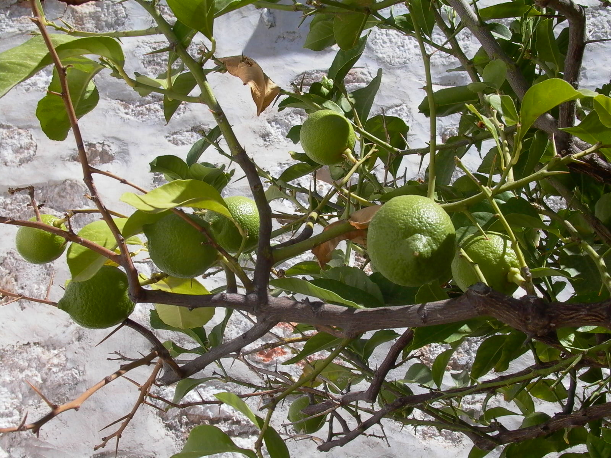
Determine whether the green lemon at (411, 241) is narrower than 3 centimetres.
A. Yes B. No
B.
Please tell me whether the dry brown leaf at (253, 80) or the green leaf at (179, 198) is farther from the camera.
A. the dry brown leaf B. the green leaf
A.
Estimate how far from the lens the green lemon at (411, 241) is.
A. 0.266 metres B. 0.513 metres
B.
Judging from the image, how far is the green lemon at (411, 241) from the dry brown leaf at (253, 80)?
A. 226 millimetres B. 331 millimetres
A.
